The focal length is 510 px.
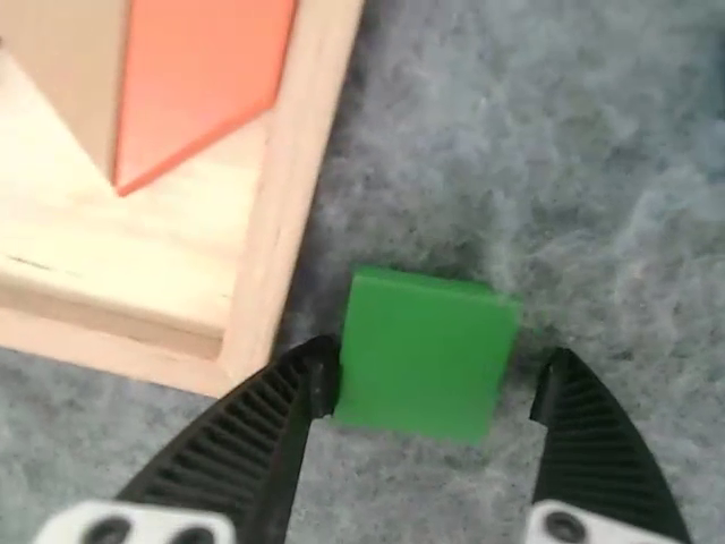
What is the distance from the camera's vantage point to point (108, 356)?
113 mm

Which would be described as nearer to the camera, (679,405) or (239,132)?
(239,132)

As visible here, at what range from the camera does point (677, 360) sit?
0.120 meters

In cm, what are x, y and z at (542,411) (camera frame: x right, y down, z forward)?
(3.7, 2.9, 10.3)

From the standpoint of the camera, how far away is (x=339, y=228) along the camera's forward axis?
0.111 meters

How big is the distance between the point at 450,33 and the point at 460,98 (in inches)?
0.47

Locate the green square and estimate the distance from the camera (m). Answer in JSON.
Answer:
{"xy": [425, 353], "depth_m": 0.108}

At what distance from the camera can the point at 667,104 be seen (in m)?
0.100

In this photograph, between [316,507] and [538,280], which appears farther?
[316,507]

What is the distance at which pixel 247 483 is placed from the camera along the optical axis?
0.083m

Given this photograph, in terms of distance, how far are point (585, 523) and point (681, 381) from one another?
0.068 metres

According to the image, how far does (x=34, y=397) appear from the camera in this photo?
0.416 ft

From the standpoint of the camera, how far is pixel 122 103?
0.094 m

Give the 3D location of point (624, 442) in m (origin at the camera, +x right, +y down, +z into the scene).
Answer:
(0.046, 0.030, 0.088)

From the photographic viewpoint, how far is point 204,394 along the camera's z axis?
11.4cm

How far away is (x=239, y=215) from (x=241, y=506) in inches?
2.18

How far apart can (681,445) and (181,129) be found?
13.7 centimetres
